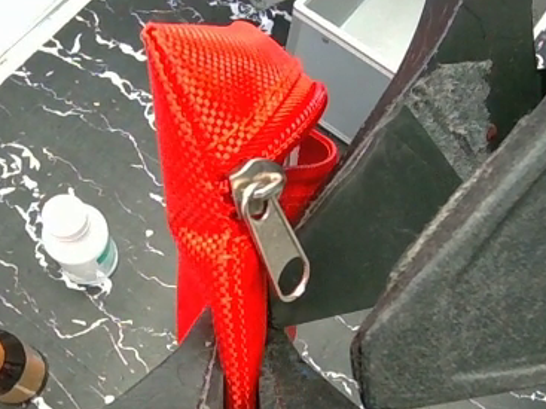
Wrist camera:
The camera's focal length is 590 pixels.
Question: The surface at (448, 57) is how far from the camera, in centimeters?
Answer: ~12.7 centimeters

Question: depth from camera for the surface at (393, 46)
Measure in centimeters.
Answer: ~58.2 centimeters

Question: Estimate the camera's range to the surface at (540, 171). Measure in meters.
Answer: ~0.080 meters

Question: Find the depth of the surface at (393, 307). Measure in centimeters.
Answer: ~7.9 centimeters

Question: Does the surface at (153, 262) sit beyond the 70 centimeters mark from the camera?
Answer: No

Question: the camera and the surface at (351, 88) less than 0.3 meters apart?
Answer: No

